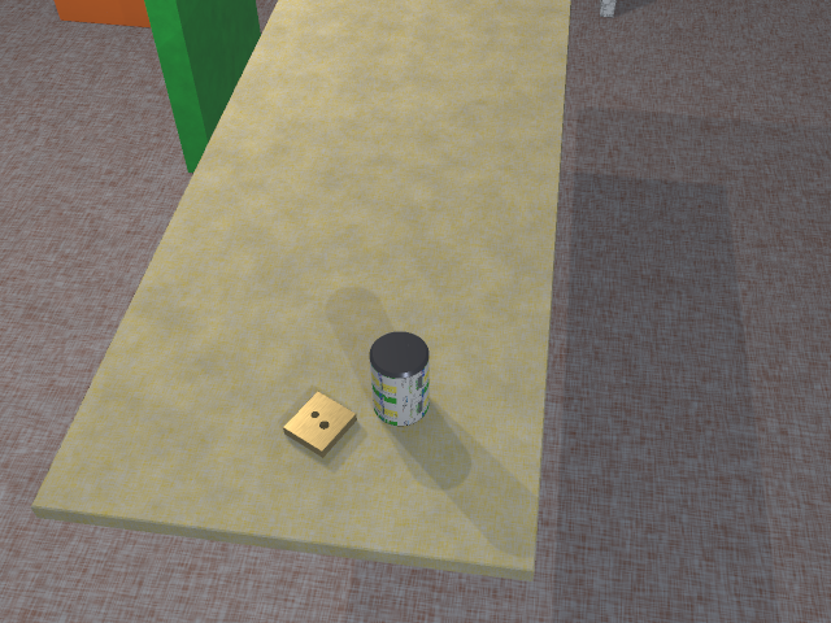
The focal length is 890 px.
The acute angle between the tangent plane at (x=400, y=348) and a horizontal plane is 0°.
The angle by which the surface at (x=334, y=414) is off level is 1°.
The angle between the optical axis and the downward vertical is 42°.
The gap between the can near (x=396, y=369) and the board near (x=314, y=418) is 25 millimeters.
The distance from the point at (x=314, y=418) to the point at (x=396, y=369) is 143 millimeters.
